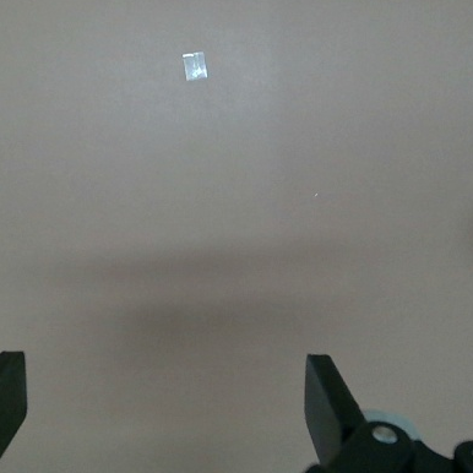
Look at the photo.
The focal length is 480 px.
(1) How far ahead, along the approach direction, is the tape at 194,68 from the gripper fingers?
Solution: Roughly 0.394 metres.
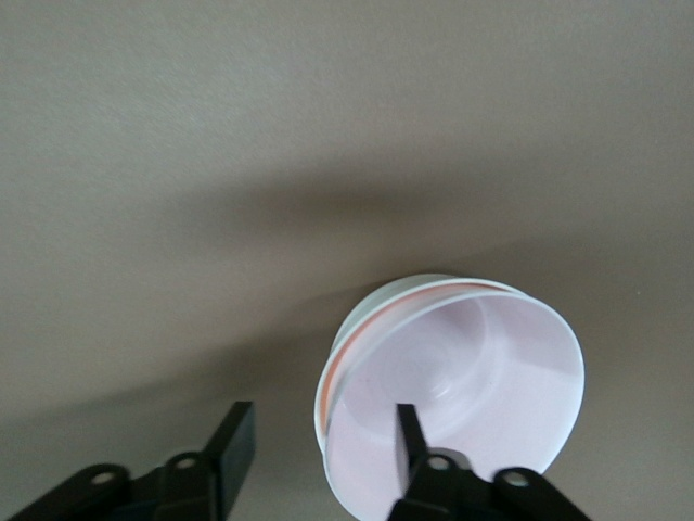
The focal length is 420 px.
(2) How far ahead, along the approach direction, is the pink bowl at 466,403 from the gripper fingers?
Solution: Roughly 0.052 metres.
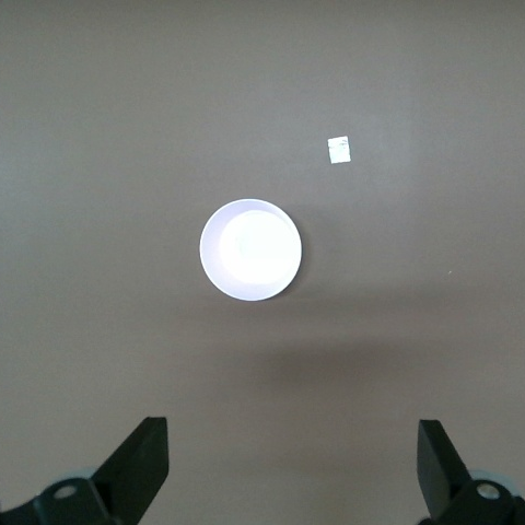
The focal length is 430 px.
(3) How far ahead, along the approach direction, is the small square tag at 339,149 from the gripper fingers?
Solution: Roughly 0.365 metres.
